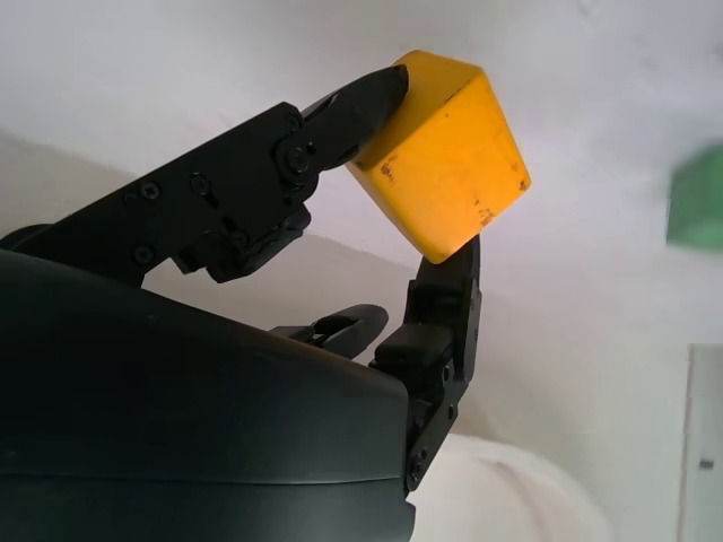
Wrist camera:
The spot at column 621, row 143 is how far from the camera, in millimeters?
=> roughly 232 mm
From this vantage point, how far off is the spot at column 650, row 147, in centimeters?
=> roughly 22.9 cm
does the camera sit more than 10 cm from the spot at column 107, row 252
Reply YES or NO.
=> NO
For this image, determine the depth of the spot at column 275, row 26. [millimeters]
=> roughly 239 mm
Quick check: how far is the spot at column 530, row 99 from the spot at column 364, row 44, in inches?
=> roughly 3.6 in
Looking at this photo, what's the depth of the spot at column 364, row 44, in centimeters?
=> roughly 23.1 cm
